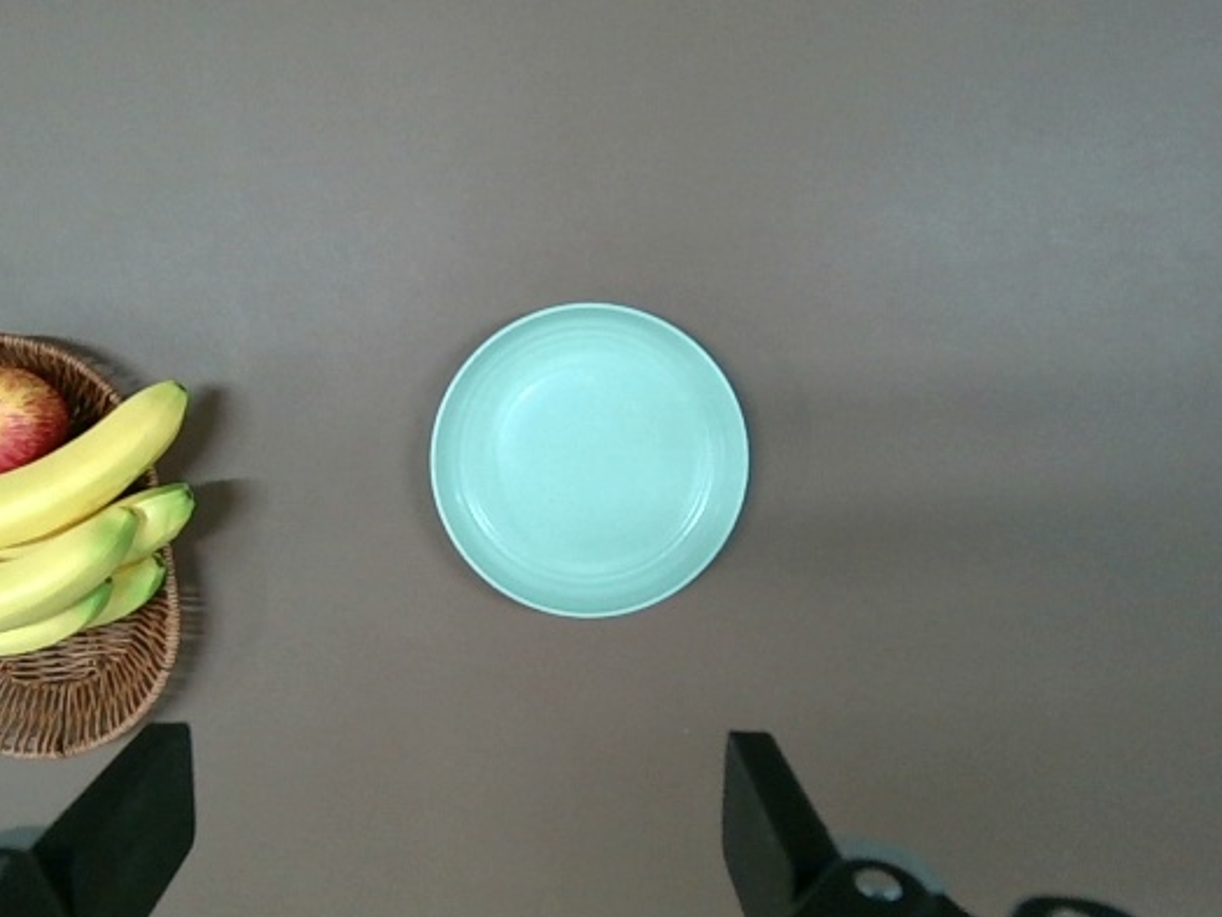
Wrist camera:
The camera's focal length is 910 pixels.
Could you tell me the width of the plate near (x=591, y=442) in centimetres? Leave out the unit. Answer: 19.7
Camera distance of the plate near (x=591, y=442) in centimetres? Leave out the unit. Answer: 58.2
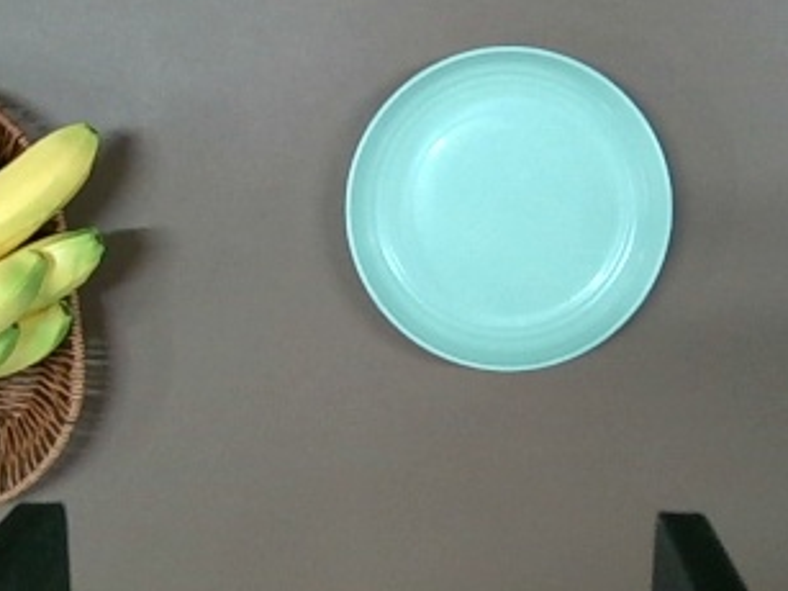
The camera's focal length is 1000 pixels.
Camera distance of the plate near (x=506, y=194) in centimetres? Leave out the unit. Answer: 62.4
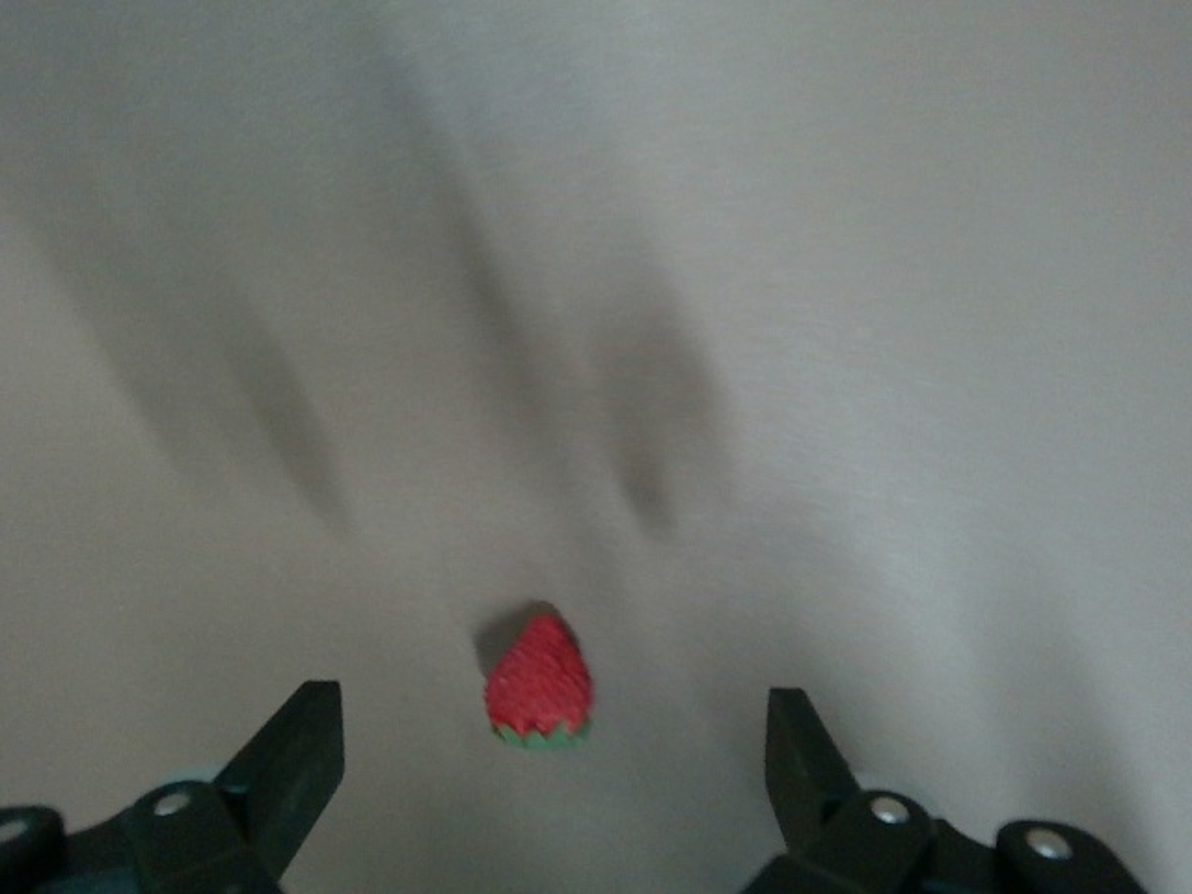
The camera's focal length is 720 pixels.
Camera distance of the dimpled red strawberry near (x=541, y=688) in centimetres? Leave out the unit. Answer: 19.8
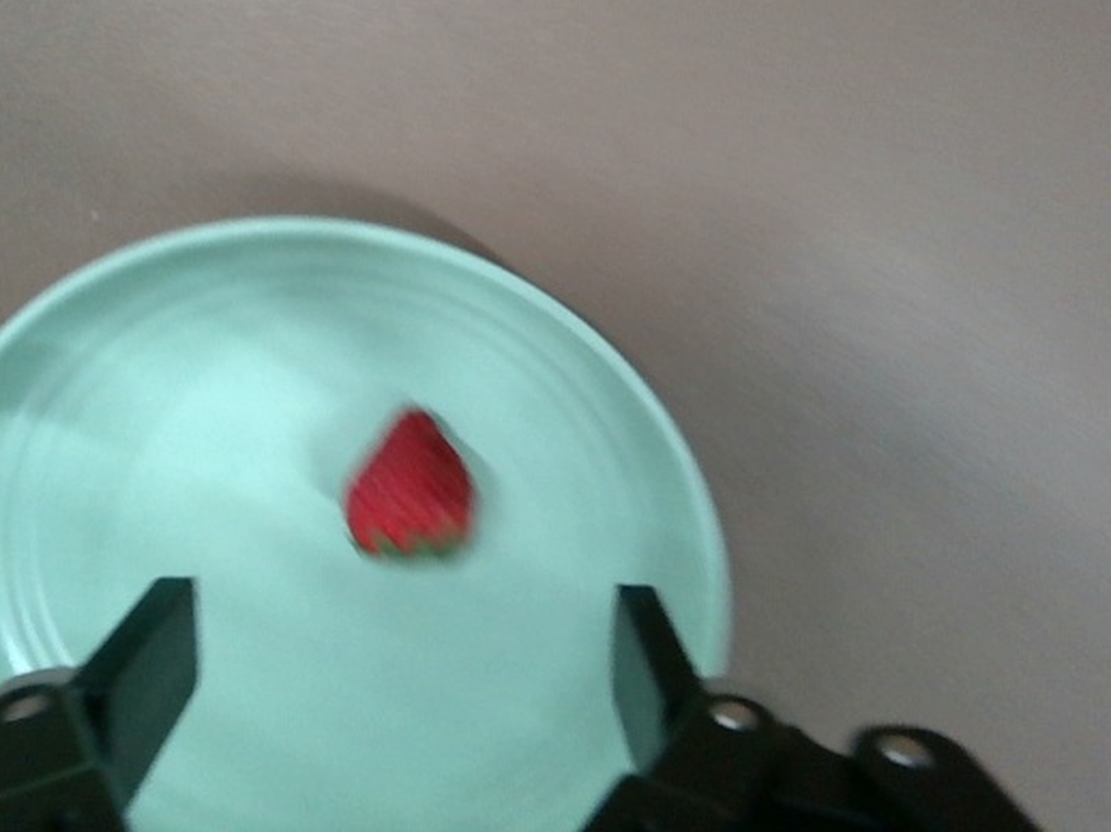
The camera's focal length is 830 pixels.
Camera distance of the pale green plate near (x=176, y=412) in centimetres? Leave out the unit. Answer: 20.7
